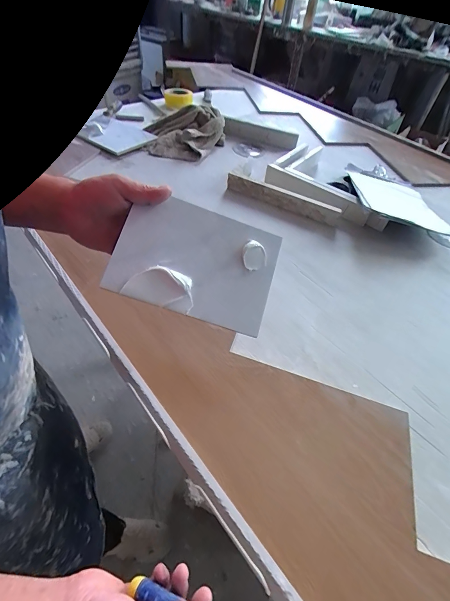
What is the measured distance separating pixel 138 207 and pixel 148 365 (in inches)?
9.79

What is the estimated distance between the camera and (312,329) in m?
0.557

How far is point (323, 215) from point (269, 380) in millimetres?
482

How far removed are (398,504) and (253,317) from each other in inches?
11.46

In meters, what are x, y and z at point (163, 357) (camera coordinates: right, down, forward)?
(-0.099, 0.092, 0.492)

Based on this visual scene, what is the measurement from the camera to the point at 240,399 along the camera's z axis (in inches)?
17.73

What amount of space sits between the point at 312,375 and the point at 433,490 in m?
0.205

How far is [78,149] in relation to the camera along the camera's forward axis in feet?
3.019

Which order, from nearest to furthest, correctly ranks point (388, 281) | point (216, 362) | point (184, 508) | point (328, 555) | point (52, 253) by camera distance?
1. point (328, 555)
2. point (216, 362)
3. point (52, 253)
4. point (388, 281)
5. point (184, 508)

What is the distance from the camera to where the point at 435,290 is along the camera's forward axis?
0.646 meters

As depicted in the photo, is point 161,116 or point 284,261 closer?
point 284,261

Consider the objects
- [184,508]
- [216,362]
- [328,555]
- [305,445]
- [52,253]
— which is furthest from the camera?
[184,508]

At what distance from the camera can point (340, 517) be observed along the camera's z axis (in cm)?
36.6

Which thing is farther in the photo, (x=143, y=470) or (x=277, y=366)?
(x=143, y=470)

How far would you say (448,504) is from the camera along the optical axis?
1.276ft

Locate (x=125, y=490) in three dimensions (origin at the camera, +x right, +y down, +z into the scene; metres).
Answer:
(-0.378, 0.718, 1.158)

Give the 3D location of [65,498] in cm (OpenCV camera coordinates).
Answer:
(-32.3, 39.8, 61.7)

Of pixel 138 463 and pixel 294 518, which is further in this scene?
pixel 138 463

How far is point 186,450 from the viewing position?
15.26 inches

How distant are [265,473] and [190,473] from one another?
9.7 cm

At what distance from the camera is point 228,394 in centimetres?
45.5

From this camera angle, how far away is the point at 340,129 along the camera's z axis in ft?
3.918

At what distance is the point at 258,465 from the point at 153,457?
0.968m
